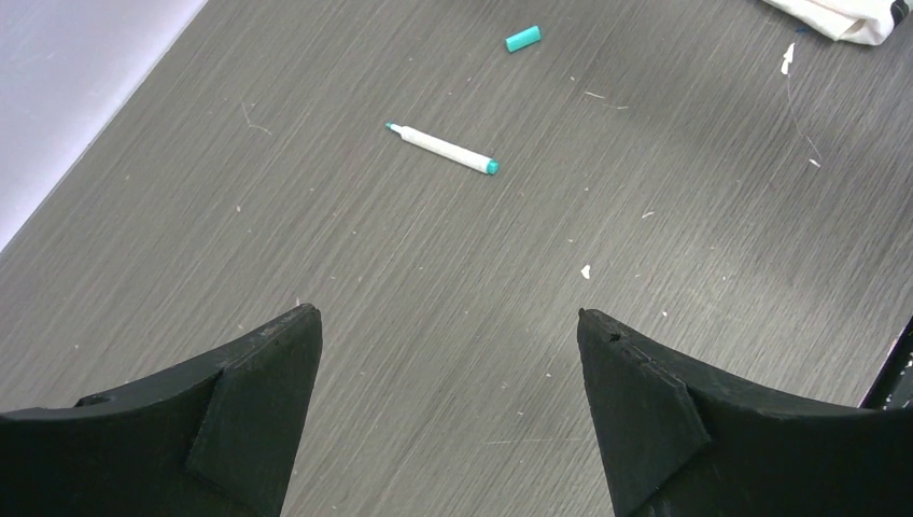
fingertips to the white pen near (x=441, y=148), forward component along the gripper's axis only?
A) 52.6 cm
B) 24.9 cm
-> B
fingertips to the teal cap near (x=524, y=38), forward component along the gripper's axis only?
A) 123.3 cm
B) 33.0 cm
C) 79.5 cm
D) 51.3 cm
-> B
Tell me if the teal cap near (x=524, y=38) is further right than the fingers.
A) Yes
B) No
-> A
